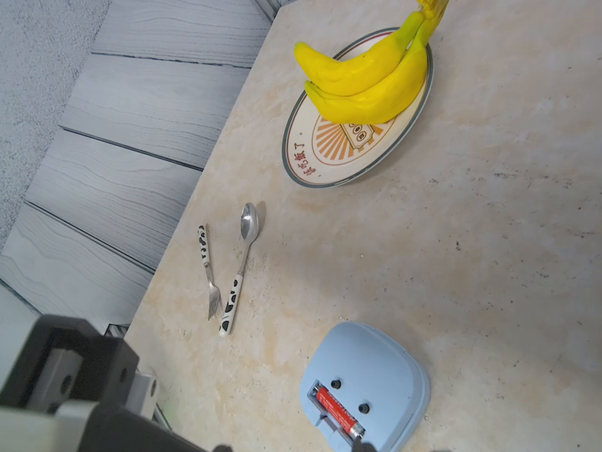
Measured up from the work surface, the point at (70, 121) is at 0.201 m.
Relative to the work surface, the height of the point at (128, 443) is 0.220 m.
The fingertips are 0.182 m off the work surface.
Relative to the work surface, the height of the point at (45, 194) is 0.189 m.
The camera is 0.267 m above the work surface.
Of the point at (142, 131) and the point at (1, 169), the point at (1, 169) is higher.
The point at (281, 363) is 0.000 m above the work surface.
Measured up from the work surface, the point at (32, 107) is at 0.249 m.
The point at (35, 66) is 0.265 m above the work surface.
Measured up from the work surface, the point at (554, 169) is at 0.000 m.
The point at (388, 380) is 0.037 m above the work surface.
